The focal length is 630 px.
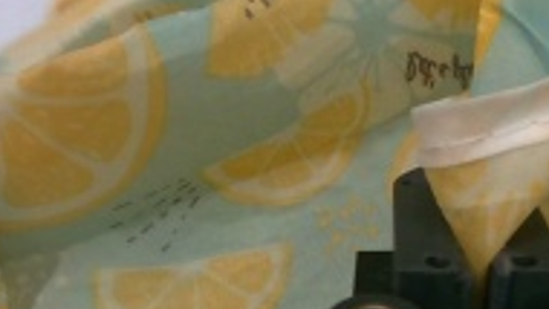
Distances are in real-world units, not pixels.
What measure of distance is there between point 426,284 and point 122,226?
0.365 feet

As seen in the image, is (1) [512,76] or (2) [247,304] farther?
(2) [247,304]

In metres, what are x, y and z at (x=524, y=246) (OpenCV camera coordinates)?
(0.034, 0.013, 0.081)

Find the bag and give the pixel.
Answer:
[212,125]

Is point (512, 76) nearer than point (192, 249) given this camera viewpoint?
Yes

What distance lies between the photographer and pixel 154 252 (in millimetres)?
166

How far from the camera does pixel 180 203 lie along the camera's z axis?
0.175 metres

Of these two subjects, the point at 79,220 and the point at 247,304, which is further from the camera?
the point at 79,220

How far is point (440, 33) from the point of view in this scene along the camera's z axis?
0.554 feet

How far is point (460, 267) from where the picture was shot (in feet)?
0.256

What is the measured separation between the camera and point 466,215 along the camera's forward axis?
0.087 meters

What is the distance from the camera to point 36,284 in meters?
0.163

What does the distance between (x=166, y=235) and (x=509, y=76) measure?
10.4 centimetres

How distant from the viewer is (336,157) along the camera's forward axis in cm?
18.1

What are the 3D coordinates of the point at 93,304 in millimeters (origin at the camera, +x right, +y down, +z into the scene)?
(-41, 35, 153)

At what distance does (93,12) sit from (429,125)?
119mm

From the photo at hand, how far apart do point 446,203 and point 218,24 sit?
3.81 inches

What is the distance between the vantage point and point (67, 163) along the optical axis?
159 millimetres
